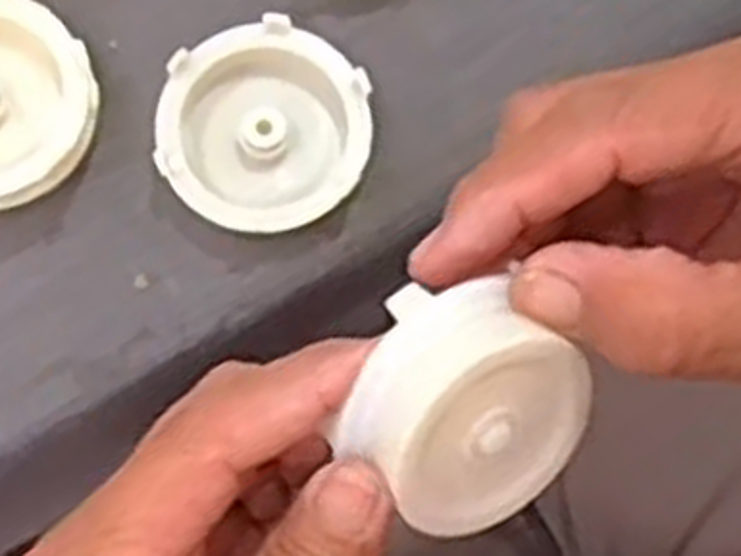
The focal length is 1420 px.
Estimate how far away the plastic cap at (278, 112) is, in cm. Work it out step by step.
Edge pixels: (153, 127), (375, 129)
True size ≈ 6.3 cm
Apparent size = √((375 - 153)² + (129 - 127)²) = 222 px
Distance from the camera = focal length × true size / apparent size = 1420 × 6.3 / 222 = 40.3 cm
